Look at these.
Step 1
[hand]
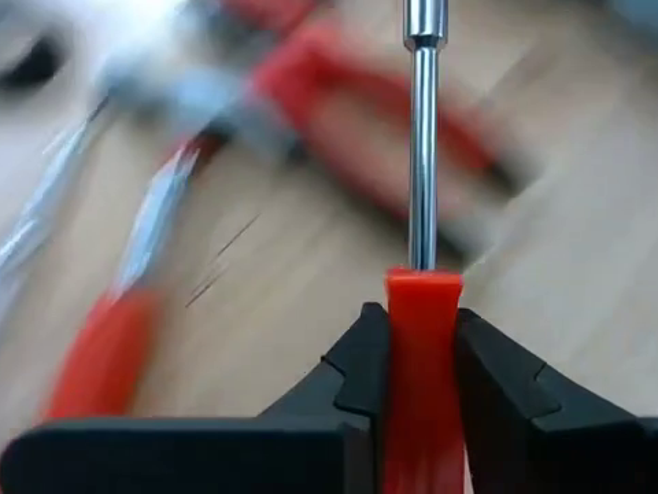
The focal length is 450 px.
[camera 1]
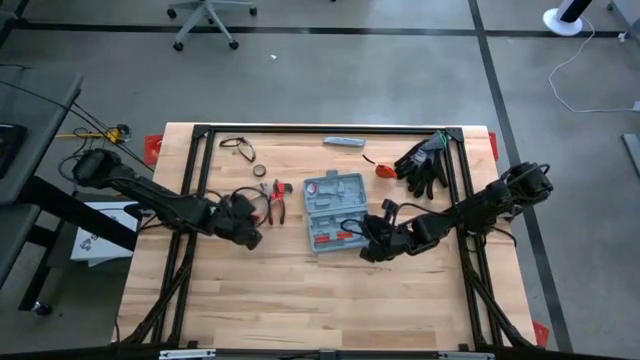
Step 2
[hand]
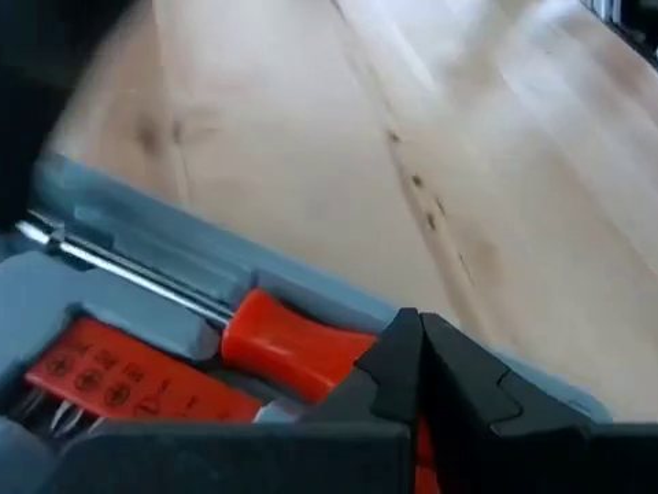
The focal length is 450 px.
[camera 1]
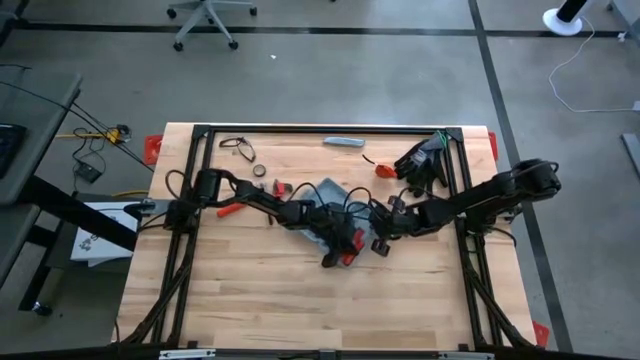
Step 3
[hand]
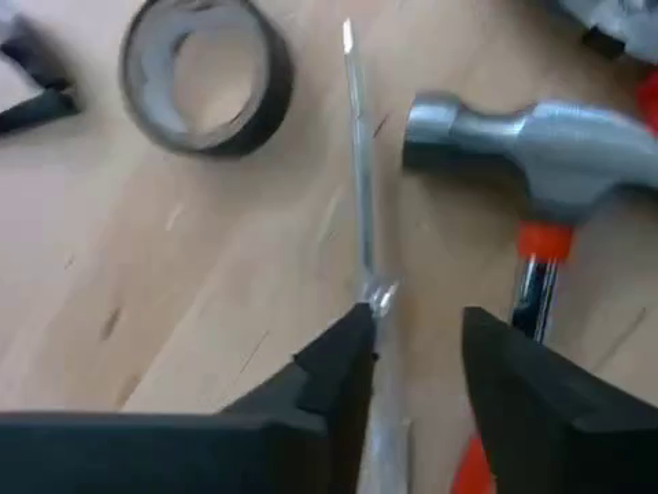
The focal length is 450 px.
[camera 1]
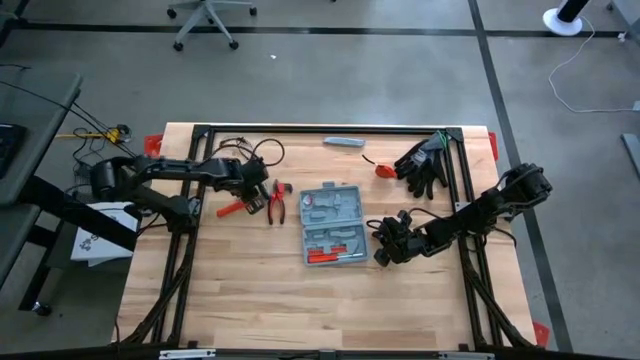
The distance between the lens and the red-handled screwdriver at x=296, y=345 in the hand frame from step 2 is 11 centimeters.
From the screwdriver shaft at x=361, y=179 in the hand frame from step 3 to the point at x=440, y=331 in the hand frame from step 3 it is 5 centimeters.
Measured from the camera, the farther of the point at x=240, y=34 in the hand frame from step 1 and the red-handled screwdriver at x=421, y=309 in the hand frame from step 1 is the point at x=240, y=34 in the hand frame from step 1.
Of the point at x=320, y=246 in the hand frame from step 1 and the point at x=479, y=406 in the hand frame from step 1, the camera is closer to the point at x=479, y=406 in the hand frame from step 1.
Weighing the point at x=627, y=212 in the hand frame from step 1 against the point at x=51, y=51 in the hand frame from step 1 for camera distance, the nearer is the point at x=627, y=212 in the hand frame from step 1.
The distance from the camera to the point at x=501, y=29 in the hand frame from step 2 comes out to 27 centimeters.
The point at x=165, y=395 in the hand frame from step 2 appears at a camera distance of 10 centimeters.
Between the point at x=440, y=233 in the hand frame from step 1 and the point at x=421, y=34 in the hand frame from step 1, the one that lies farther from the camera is the point at x=440, y=233 in the hand frame from step 1.
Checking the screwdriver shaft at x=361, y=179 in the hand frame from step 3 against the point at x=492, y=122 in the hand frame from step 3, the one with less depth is the point at x=492, y=122 in the hand frame from step 3.
